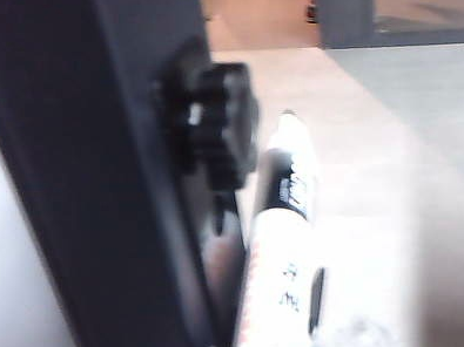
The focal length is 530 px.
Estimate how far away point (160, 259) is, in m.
0.092
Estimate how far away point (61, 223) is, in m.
0.094
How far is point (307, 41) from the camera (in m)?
2.900
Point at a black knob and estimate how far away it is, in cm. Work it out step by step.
Position in the image: (224, 110)
Edges: (223, 63), (223, 189)
Size in pixels = 189 - 63 = 126 px
Physical size ~ 2.3 cm
Depth = focal length * physical size / size in pixels = 530 * 2.3 / 126 = 9.7 cm
